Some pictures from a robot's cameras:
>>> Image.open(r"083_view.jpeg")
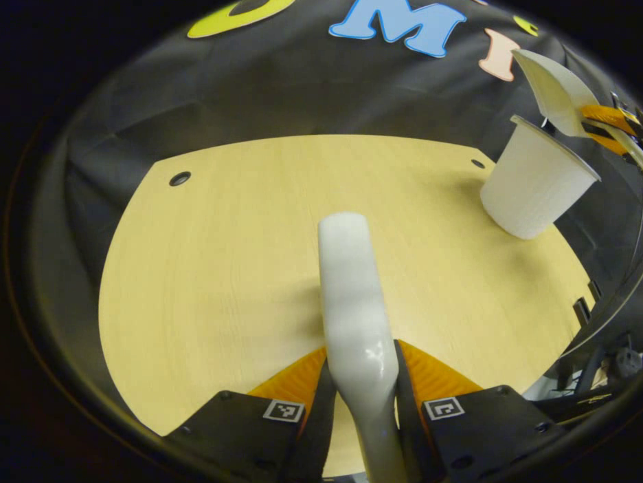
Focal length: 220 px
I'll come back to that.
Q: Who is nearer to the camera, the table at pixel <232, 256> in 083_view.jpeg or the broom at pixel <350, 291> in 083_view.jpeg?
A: The broom
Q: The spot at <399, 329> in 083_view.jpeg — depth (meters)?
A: 0.227 m
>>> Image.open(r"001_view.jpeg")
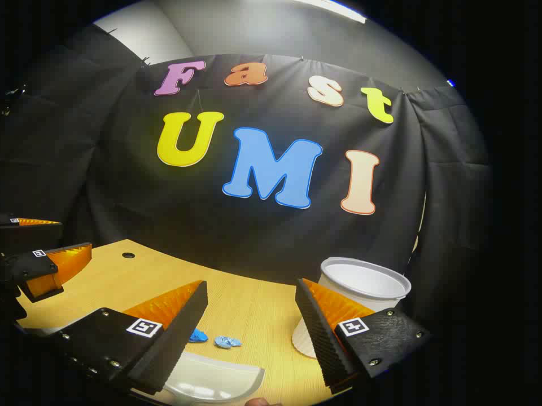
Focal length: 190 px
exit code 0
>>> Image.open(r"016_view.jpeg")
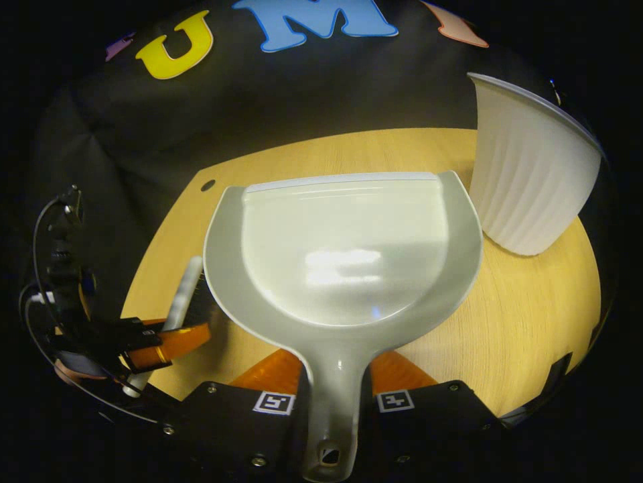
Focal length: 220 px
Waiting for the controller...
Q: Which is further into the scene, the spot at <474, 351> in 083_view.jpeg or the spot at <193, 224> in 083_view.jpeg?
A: The spot at <193, 224> in 083_view.jpeg
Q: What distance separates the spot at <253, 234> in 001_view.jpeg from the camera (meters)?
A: 0.555 m
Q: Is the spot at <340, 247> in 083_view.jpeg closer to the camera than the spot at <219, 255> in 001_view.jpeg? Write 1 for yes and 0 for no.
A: 1
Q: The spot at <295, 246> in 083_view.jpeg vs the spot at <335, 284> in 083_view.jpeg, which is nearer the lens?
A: The spot at <335, 284> in 083_view.jpeg
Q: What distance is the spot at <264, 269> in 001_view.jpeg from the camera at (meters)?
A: 0.563 m
